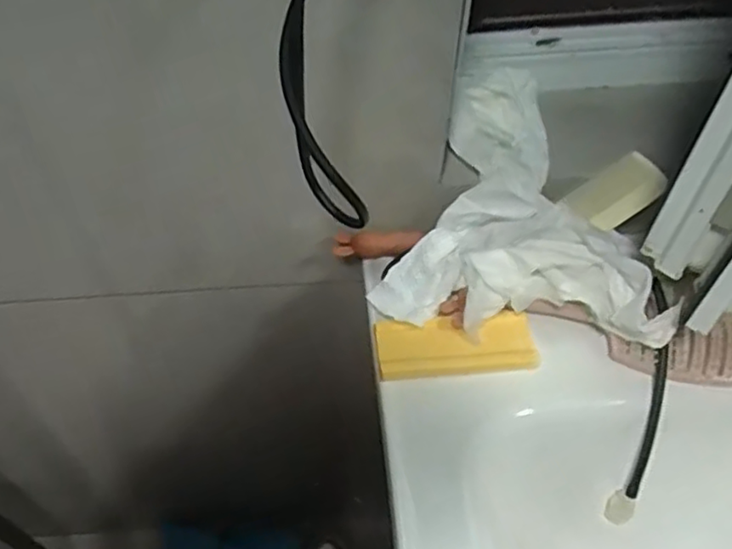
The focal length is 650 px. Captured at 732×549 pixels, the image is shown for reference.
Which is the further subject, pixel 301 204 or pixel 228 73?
pixel 301 204

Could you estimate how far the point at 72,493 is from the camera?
112.2 cm

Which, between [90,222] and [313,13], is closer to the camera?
[313,13]

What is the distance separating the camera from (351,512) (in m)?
1.264

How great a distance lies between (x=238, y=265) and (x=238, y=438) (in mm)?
547

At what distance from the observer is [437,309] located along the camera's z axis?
56.0 cm

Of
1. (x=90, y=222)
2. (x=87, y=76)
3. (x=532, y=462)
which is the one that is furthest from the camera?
(x=90, y=222)

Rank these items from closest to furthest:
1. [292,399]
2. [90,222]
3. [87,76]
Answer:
[87,76] < [90,222] < [292,399]

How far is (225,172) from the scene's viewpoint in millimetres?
595

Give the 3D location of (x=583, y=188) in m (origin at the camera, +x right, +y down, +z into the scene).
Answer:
(0.185, -0.073, 0.583)

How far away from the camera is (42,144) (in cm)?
53.5

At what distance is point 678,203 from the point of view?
1.501ft

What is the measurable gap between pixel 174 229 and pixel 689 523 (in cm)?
53.0

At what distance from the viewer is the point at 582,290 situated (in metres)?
0.522

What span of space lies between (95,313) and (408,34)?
45.2cm

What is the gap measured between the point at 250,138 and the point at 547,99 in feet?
0.920

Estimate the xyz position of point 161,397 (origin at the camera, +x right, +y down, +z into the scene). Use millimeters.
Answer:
(-314, 189, 969)

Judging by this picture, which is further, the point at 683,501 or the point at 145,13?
the point at 683,501

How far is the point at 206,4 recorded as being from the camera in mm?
435

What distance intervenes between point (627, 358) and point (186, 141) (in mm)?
412

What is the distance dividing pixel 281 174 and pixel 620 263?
29.4 cm

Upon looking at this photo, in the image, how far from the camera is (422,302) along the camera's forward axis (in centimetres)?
56.0

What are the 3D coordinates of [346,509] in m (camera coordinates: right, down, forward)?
(-0.039, 0.464, 1.260)
